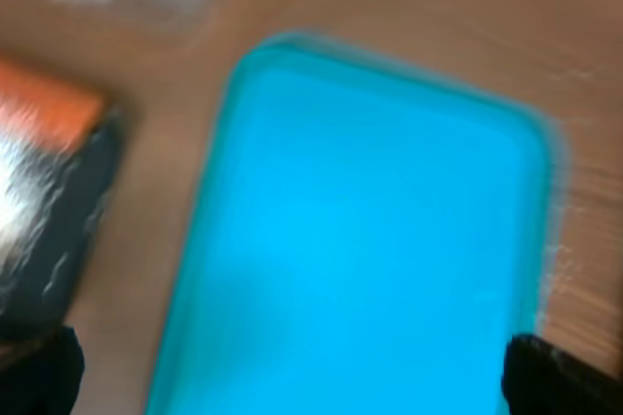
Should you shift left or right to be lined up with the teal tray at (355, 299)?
right

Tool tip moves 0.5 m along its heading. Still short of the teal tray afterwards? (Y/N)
N

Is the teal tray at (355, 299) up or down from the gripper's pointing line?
down

